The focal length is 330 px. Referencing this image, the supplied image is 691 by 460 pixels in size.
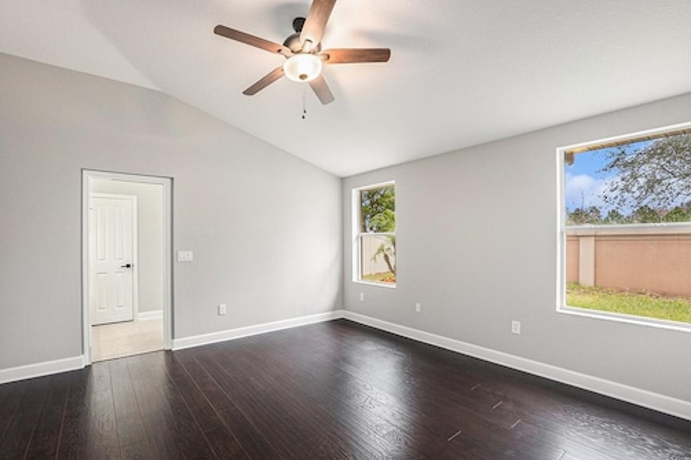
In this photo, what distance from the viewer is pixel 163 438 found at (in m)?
2.03

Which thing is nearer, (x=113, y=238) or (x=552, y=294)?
(x=552, y=294)

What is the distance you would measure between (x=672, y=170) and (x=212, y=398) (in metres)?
4.05

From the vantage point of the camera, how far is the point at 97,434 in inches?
79.6

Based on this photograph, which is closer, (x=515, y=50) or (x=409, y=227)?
(x=515, y=50)

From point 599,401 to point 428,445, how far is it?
1.68 metres

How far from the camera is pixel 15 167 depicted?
2.86m

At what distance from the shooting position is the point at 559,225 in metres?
3.34

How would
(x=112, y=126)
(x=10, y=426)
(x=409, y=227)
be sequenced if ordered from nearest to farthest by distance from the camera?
(x=10, y=426), (x=112, y=126), (x=409, y=227)

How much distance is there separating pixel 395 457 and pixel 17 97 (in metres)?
4.42

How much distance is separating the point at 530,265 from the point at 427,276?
3.92 ft

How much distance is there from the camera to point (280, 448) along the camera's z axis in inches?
78.9

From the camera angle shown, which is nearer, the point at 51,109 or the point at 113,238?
the point at 51,109

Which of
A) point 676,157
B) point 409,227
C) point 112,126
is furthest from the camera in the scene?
point 409,227

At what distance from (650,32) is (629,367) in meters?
2.40

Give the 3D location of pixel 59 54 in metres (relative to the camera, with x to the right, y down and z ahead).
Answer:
(-2.75, -1.68, 2.97)

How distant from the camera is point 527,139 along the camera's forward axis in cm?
353

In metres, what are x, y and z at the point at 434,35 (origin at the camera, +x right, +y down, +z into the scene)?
(0.59, -1.34, 2.45)

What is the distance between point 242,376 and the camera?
307 cm

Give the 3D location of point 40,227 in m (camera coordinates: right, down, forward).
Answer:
(-3.02, -0.02, 2.97)

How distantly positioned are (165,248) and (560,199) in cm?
421

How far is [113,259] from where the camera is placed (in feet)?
16.2

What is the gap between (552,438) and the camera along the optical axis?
2.30 meters
